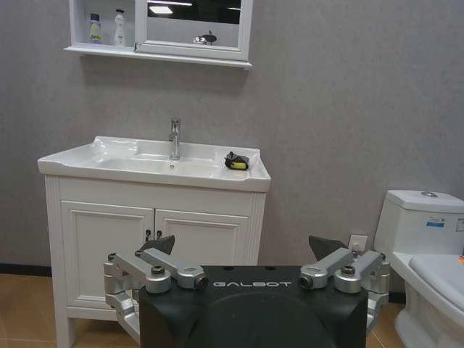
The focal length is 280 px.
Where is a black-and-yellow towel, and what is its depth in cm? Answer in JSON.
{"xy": [237, 162], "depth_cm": 109.8}
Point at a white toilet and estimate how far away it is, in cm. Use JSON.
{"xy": [428, 239], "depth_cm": 114.3}
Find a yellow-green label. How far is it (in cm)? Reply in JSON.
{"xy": [94, 27], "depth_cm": 109.5}
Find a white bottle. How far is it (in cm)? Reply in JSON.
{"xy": [119, 27], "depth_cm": 109.4}
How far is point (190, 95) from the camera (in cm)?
119.8
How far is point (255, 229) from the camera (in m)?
0.912
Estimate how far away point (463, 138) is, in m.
1.197
